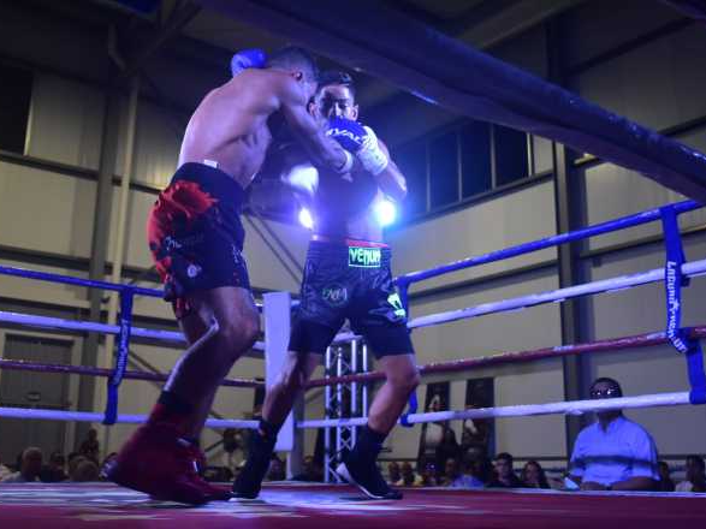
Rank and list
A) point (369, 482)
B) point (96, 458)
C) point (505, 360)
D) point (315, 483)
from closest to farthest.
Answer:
point (369, 482)
point (505, 360)
point (315, 483)
point (96, 458)

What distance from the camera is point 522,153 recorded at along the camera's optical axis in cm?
943

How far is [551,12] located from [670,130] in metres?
2.01

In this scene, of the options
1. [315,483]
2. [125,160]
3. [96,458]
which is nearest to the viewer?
[315,483]

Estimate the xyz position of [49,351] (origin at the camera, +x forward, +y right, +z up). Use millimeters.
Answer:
(9230, -3782, -1088)

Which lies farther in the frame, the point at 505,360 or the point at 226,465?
the point at 226,465

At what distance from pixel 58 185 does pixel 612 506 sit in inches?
361

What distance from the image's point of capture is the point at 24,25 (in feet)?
31.3

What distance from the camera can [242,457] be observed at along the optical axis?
10089mm

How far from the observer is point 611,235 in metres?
8.43

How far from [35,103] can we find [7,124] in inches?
17.2

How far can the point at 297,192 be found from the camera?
2290 mm

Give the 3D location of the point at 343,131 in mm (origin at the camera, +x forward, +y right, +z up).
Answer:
(2156, -28, 384)

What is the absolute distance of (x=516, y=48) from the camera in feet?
31.9

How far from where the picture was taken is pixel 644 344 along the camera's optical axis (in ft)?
7.87

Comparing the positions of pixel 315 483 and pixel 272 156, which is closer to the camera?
pixel 272 156

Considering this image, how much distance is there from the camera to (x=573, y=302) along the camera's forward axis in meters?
8.49

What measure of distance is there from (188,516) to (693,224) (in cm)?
758

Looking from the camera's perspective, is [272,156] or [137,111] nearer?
[272,156]

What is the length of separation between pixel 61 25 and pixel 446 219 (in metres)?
5.80

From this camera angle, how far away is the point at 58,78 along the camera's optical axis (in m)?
9.72

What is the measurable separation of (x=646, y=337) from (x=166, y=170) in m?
8.92

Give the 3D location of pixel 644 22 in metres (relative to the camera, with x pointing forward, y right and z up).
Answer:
(8.35, 3.23, 2.69)
